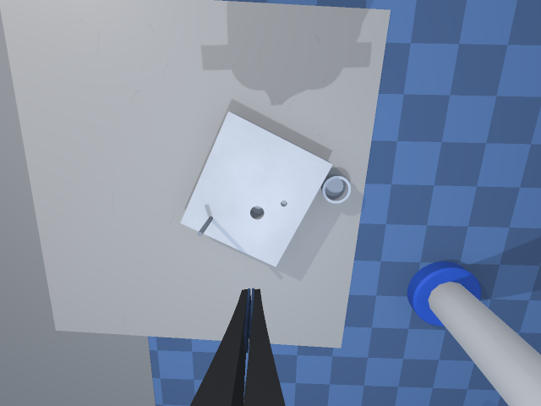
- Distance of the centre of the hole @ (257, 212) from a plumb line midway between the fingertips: 24 millimetres
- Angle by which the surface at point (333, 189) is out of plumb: 90°
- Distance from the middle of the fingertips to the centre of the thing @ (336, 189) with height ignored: 84 millimetres
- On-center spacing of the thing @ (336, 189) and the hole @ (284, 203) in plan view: 65 millimetres
